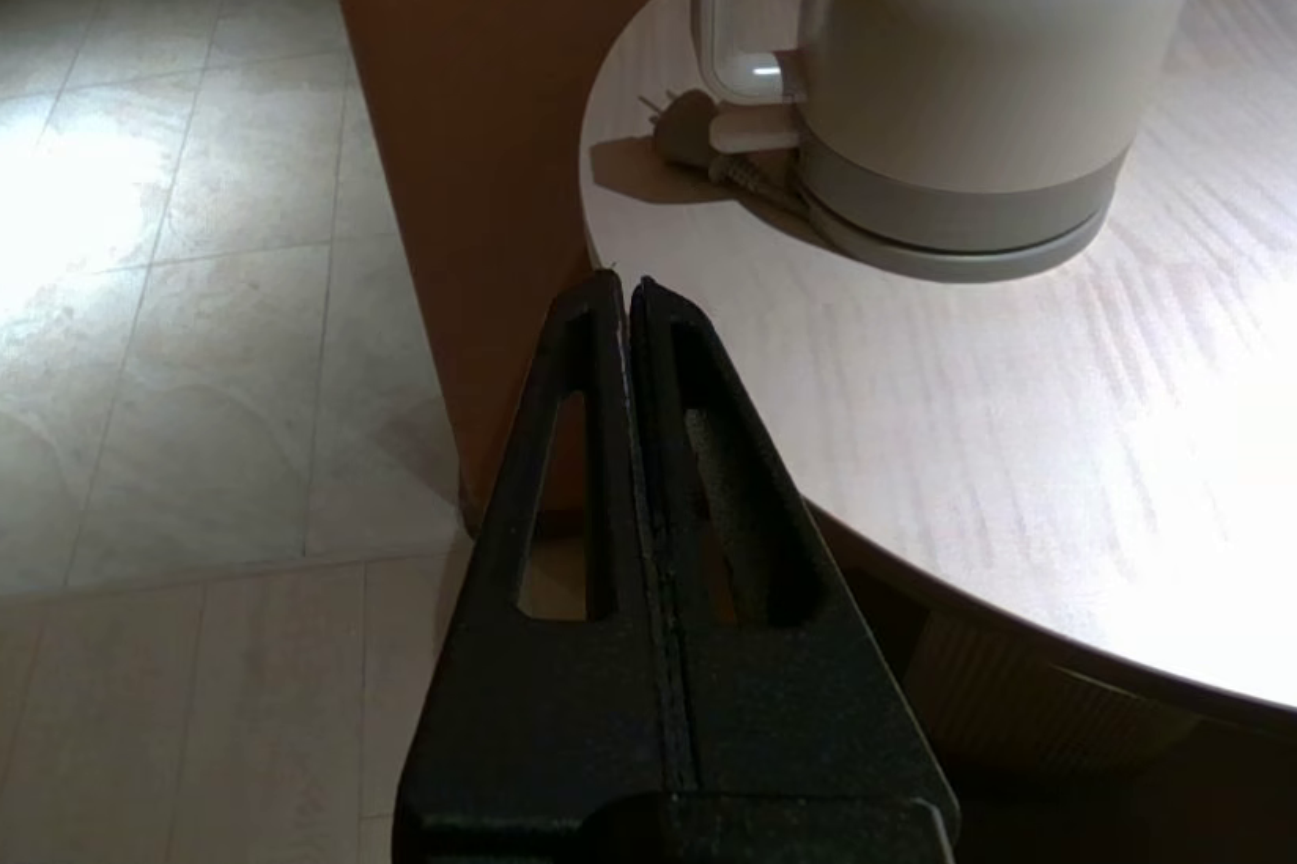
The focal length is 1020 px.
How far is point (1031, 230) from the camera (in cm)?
41.3
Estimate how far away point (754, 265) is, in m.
0.45
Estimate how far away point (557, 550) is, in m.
1.25
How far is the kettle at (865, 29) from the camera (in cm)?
37.2
